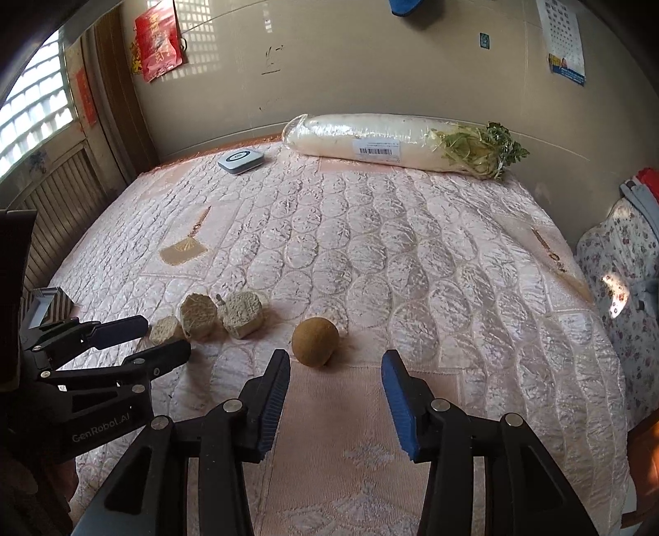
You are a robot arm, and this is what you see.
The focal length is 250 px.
The point at <345, 411> has a depth from the camera of 127 mm.
The camera sees the point at <359, 93> at a depth of 500 mm.
The camera sees the point at <515, 355> at a depth of 129 mm.
The straight-line distance between the point at <327, 154> and the point at <515, 355> is 324 mm.
